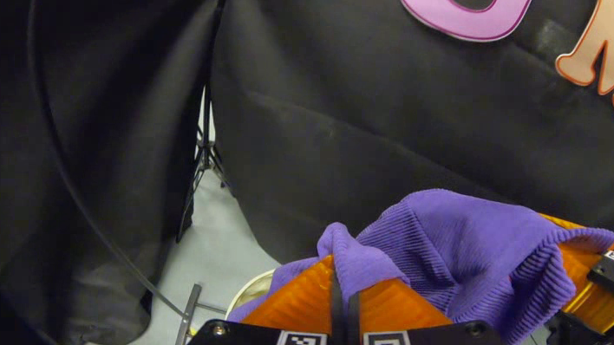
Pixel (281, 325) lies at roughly 8.6cm from the camera.
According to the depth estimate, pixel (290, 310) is 9.7cm from the camera.
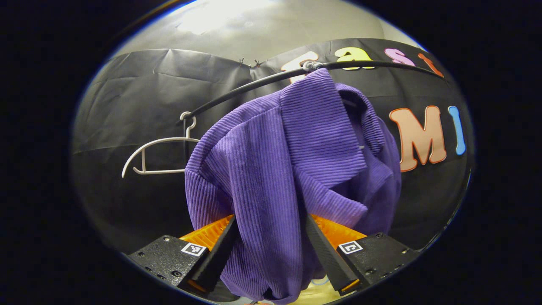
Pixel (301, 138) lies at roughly 12.8cm from the camera.
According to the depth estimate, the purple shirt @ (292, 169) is 12.7cm from the camera.
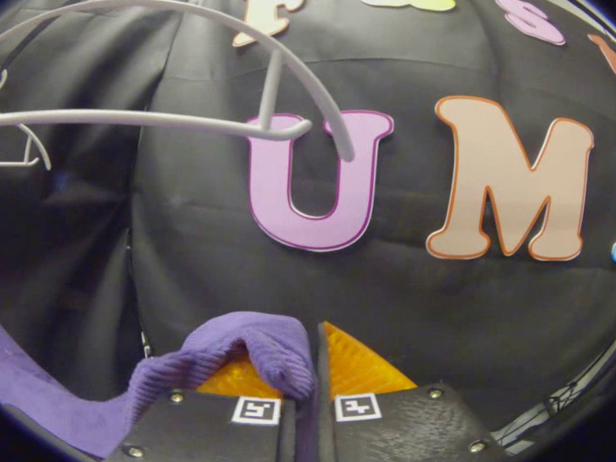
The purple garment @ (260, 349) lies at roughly 10.3cm from the camera.
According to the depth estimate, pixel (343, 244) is 46.3cm from the camera.
